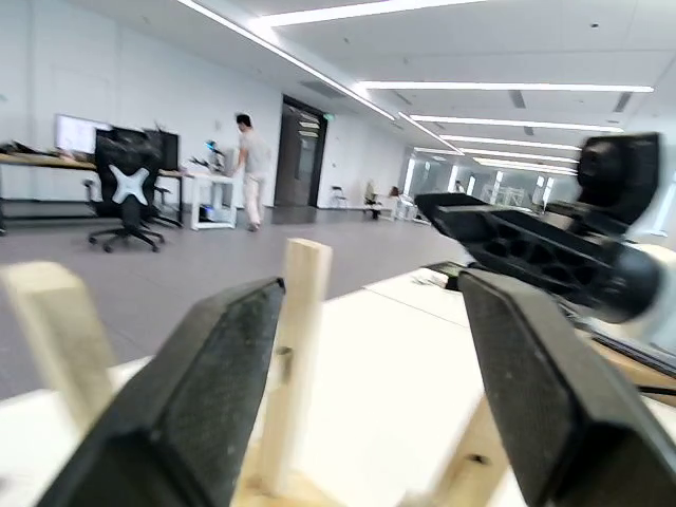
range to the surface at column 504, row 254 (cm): 17
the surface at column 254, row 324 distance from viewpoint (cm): 8
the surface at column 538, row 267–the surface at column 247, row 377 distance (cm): 16
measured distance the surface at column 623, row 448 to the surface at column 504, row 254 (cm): 13
